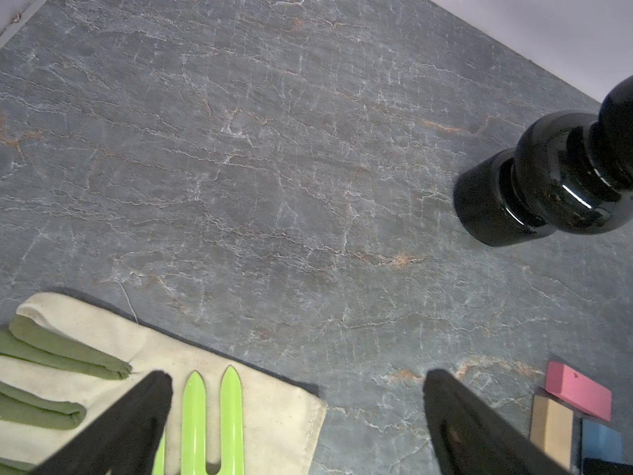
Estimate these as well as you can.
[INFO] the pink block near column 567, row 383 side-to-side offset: right by 26.7cm
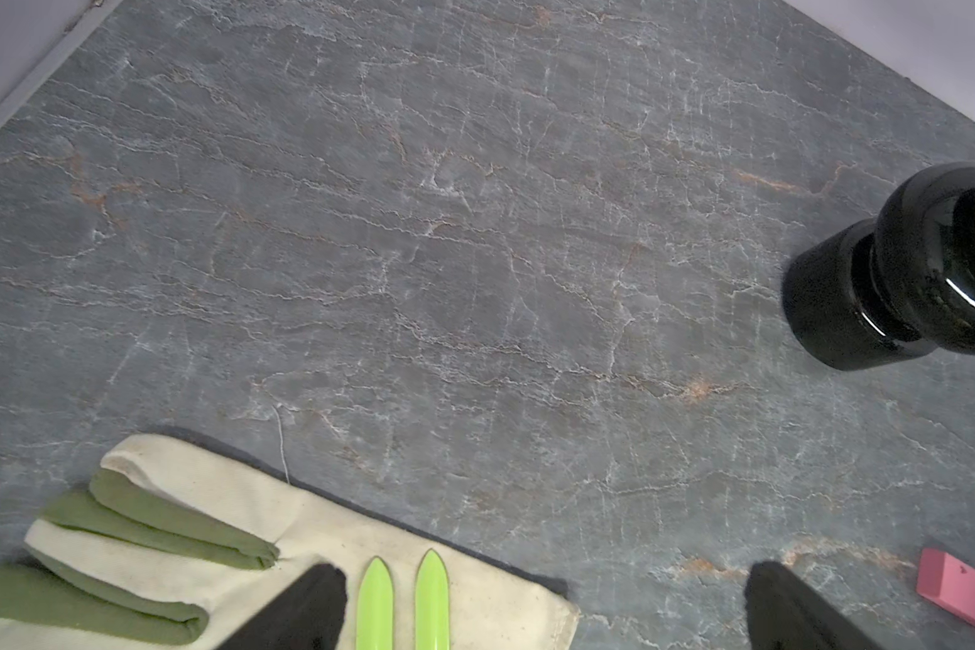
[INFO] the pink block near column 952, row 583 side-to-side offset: right by 26.4cm
